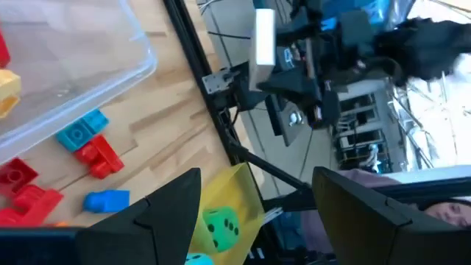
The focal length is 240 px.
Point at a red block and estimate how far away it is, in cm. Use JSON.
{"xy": [97, 154], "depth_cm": 35.7}
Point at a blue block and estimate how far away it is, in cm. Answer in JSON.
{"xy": [108, 201], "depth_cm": 34.8}
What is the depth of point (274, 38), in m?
0.26
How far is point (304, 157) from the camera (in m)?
4.57
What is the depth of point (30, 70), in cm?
32.6
